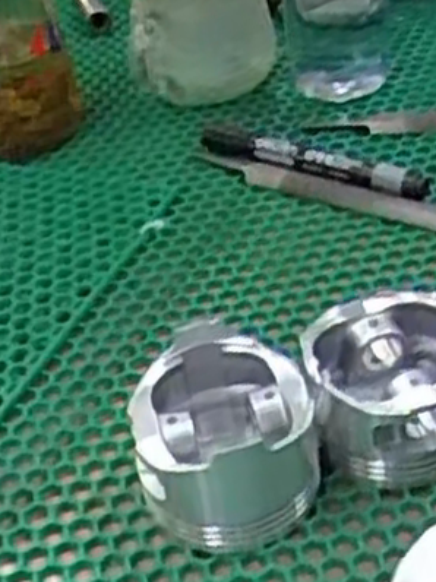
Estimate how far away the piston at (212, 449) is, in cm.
41.0
